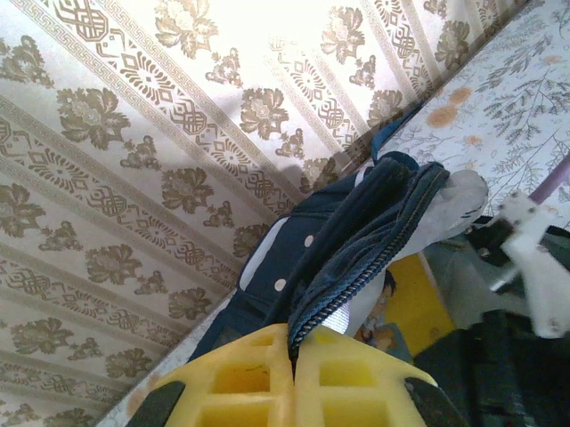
Between pixel (362, 357) and pixel (191, 114), the lens is nearest to pixel (362, 357).
Comparing pixel (457, 388) and pixel (291, 66), the more distant object is pixel (291, 66).
Along the camera's viewing axis, pixel (192, 300) is 54.2 cm out.
As far as I can tell, pixel (509, 374) is 14.7 cm from the camera.
The scene depth at pixel (136, 299) is 49.9 cm.
